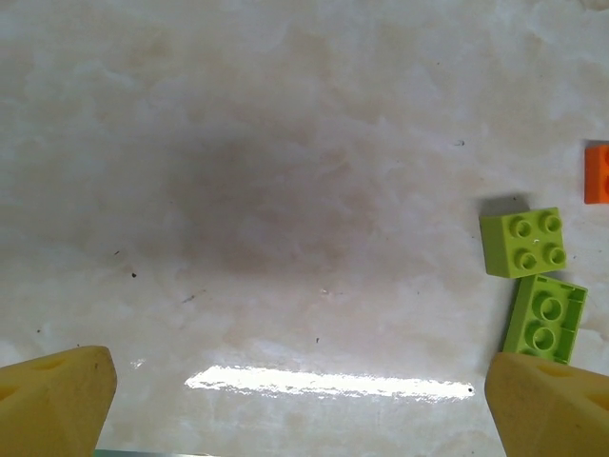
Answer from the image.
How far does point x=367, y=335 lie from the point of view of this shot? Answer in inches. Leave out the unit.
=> 7.6
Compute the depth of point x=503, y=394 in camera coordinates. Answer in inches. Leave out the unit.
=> 3.4
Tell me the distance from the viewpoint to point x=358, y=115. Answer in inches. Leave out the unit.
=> 7.6
